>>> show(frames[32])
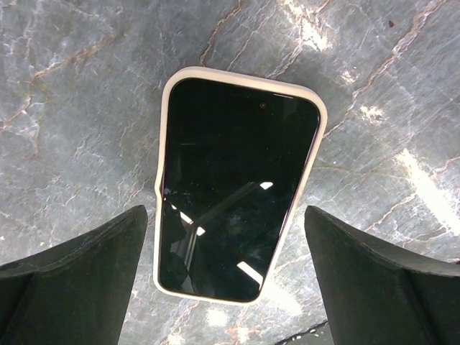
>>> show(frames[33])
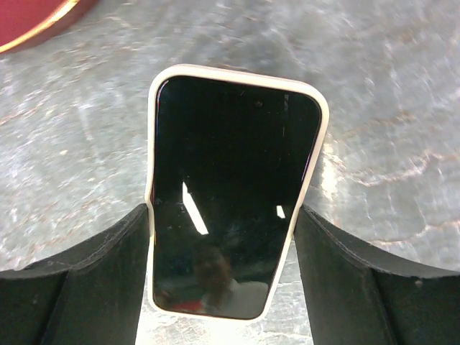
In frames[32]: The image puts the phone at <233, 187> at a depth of fifteen centimetres.
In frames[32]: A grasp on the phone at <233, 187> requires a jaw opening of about eight centimetres.
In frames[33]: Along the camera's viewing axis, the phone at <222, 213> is fourteen centimetres out.
